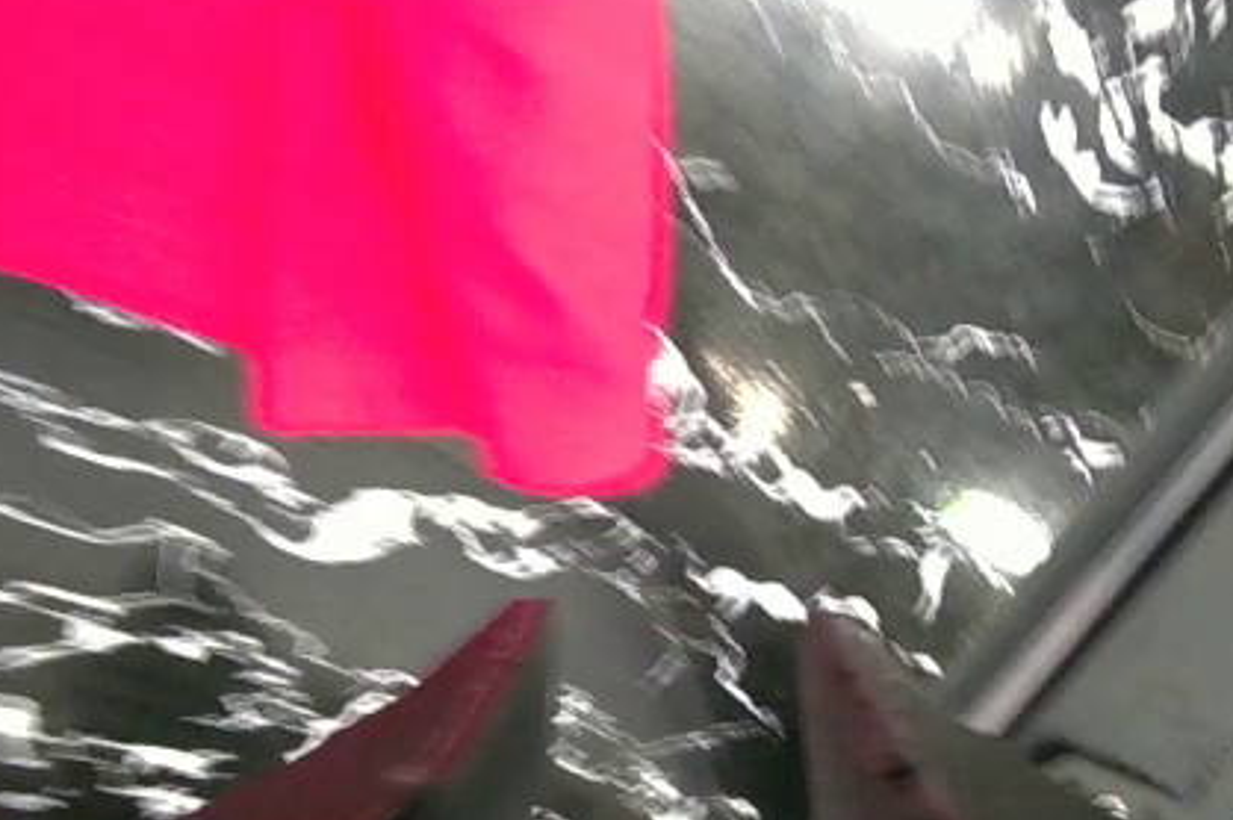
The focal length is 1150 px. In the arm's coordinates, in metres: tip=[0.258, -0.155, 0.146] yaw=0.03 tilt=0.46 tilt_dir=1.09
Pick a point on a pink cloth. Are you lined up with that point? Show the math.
Pink cloth: pixel (278, 63)
Going straight down, the gripper lands at: (566, 367)
Offset right in the image ≈ -0.050 m
Offset up in the image ≈ 0.058 m
Image right, in the arm's axes = (cos(yaw), sin(yaw)) = (cos(0.03), sin(0.03)) = (1.000, 0.030)
Image up, in the arm's axes = (-sin(yaw), cos(yaw)) = (-0.030, 1.000)
Move = offset right × image right + offset up × image up = -0.050 × (1.000, 0.030) + 0.058 × (-0.030, 1.000) = (-0.052, 0.057) m
Goal = tip + move = (0.258, -0.155) + (-0.052, 0.057) = (0.206, -0.098) m
Distance to move = √((-0.052)² + 0.057²) = 0.077 m
Lined up (within 0.02 m)? 0.077 ≥ 0.02, so no
